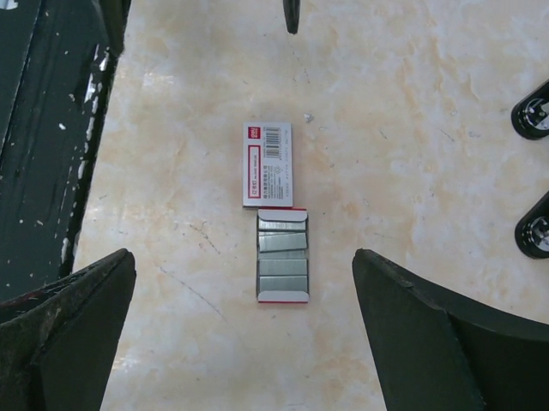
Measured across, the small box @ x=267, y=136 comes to four centimetres.
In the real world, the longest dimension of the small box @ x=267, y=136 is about seven centimetres.
